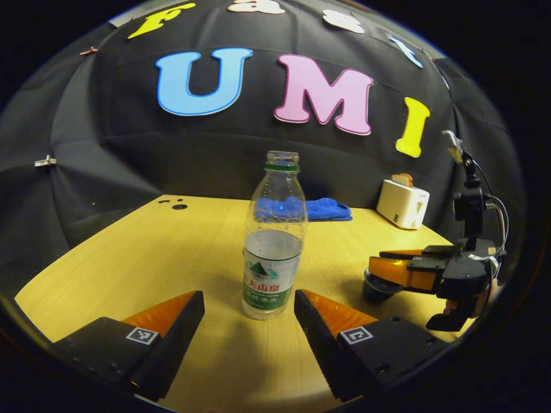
the point at (240, 178) camera depth (metres) ... 0.590
the point at (345, 297) depth (metres) ... 0.253
viewer distance to the point at (256, 131) (metres) ... 0.516
the point at (333, 88) z-depth (metres) ... 0.461
closest to lens, the point at (256, 201) or the point at (363, 183) ... point at (256, 201)
the point at (178, 148) camera range (metres) ... 0.505
est. distance the point at (256, 201) to the point at (256, 131) (metres) ... 0.442
